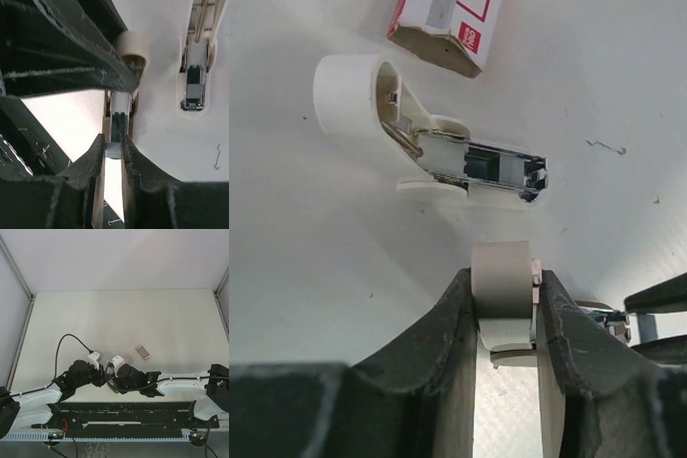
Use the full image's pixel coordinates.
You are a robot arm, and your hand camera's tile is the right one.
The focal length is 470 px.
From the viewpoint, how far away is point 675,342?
136mm

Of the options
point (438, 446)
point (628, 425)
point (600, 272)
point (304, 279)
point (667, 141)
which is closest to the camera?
point (628, 425)

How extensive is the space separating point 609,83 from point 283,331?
0.591ft

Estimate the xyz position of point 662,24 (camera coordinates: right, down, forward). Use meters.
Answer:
(0.110, -0.110, 0.240)

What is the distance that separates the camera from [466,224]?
19.3 cm

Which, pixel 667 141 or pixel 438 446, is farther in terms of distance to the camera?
pixel 667 141

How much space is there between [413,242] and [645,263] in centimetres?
11.2

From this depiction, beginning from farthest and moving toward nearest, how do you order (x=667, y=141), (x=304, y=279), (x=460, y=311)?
(x=667, y=141)
(x=304, y=279)
(x=460, y=311)

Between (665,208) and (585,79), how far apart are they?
2.96 inches

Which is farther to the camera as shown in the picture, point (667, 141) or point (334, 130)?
point (667, 141)

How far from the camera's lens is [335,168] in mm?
180

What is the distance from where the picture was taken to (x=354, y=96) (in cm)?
11.6

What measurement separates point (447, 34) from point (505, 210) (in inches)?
2.86

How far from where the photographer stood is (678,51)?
0.242 m

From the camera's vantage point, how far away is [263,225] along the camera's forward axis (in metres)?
0.171

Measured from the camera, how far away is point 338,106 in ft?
0.386

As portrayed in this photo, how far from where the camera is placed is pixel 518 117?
0.206 metres

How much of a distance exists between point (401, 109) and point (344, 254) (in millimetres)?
57

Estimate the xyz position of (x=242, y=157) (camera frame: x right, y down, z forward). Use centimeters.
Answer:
(-7.3, -2.4, 17.1)

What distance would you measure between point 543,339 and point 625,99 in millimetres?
153

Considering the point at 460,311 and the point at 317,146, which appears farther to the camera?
the point at 317,146

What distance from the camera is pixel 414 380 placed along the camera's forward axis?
7.0 cm

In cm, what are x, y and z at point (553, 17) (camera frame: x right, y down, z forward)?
(4.5, -10.1, 21.9)
